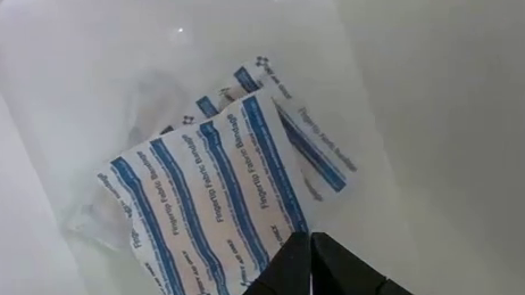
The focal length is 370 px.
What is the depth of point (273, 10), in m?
0.134
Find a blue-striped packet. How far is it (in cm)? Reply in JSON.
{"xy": [207, 186], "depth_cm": 13.0}
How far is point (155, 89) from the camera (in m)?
0.133
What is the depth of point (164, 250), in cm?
12.9
